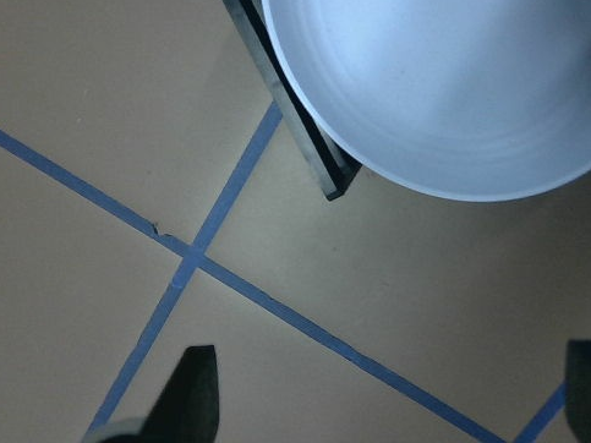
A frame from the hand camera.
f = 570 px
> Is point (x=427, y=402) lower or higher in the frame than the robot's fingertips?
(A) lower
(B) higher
A
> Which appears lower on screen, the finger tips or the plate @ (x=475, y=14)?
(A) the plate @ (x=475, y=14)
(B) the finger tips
B
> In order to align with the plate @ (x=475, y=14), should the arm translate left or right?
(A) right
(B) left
A
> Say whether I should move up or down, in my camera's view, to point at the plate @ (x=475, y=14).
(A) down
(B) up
B
